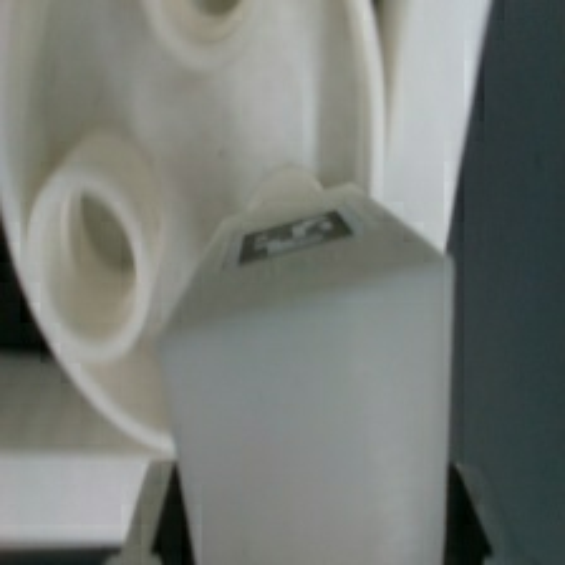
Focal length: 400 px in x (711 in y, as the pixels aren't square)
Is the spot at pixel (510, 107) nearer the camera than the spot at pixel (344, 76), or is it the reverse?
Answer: the spot at pixel (344, 76)
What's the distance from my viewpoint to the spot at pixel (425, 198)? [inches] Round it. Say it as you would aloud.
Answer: four inches
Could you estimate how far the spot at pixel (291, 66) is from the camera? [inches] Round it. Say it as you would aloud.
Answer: five inches
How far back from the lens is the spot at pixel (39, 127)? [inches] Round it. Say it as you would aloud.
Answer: five inches
